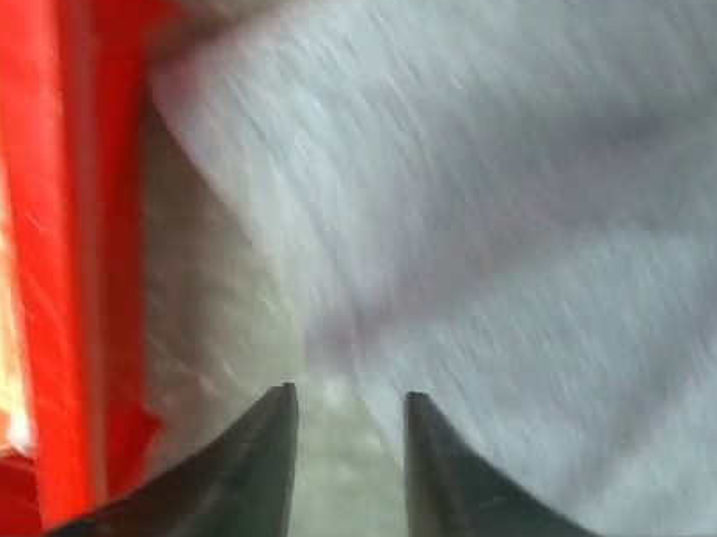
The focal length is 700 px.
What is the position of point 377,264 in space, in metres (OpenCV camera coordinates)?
(0.006, -0.001, 0.216)

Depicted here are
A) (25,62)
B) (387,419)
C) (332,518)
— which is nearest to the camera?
(25,62)

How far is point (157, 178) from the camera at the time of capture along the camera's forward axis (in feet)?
0.702

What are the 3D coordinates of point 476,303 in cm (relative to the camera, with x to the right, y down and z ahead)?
(3.7, 1.1, 21.7)

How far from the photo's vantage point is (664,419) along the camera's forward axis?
22.5 cm

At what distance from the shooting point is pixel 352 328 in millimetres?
230

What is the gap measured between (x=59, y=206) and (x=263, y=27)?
0.081 meters

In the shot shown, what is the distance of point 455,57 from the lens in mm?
181

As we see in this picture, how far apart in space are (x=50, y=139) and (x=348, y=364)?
0.135 metres

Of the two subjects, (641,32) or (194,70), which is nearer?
(641,32)

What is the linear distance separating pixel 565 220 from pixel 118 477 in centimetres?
15.7

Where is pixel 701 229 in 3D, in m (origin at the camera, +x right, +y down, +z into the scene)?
(0.096, -0.011, 0.191)

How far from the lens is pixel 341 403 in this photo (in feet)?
0.810

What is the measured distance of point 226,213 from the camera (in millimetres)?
216

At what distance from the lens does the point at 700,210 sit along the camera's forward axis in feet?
0.620

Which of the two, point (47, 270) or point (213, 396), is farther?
point (213, 396)

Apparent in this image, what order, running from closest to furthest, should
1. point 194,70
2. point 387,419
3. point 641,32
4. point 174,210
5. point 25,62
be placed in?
point 25,62
point 641,32
point 194,70
point 174,210
point 387,419

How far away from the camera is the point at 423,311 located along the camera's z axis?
221mm

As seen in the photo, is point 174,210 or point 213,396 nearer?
point 174,210

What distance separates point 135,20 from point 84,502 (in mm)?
123

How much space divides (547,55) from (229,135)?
8.8 centimetres

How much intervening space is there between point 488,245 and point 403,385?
6.1cm

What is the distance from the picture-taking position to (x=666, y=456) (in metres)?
0.233
